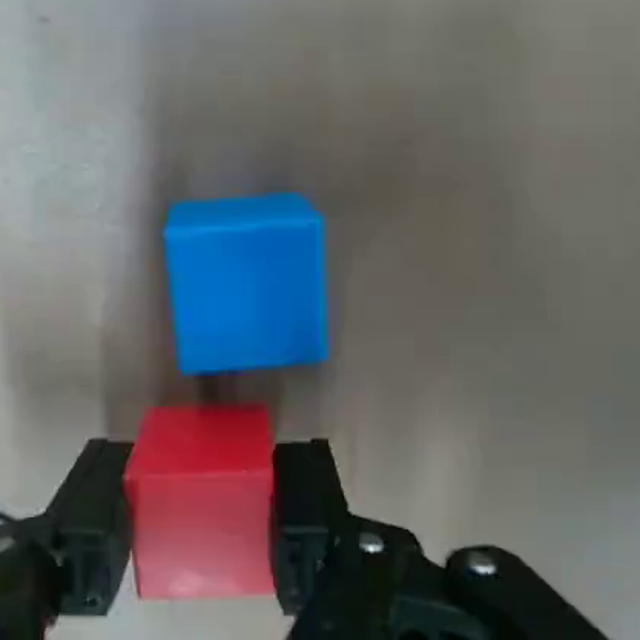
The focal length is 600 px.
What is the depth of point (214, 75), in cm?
15.0
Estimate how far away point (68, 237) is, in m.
0.159
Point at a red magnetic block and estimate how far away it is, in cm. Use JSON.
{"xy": [200, 501], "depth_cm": 12.6}
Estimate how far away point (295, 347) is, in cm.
13.9
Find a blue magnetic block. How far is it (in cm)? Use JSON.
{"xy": [246, 284], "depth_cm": 13.4}
